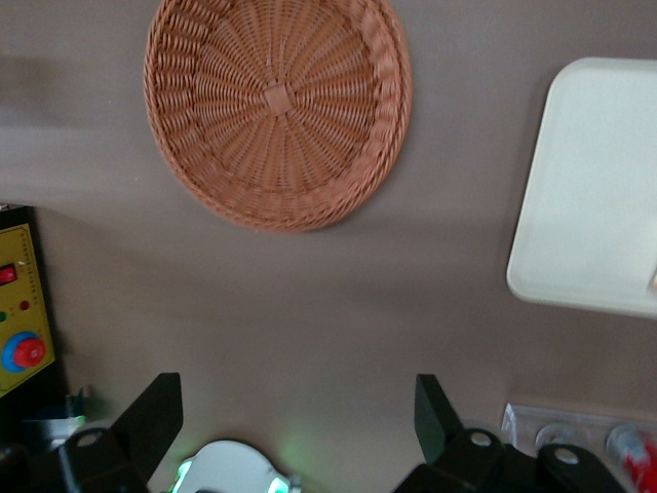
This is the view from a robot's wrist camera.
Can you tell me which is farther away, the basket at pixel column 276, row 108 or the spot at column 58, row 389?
the spot at column 58, row 389
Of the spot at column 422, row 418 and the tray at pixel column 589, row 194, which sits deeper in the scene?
the tray at pixel column 589, row 194
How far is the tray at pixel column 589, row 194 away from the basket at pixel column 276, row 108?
about 36.7 cm
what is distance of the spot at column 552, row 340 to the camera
about 50.1 cm
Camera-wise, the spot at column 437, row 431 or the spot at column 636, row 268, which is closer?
the spot at column 437, row 431
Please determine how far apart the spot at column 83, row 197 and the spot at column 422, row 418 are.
about 58.2 cm
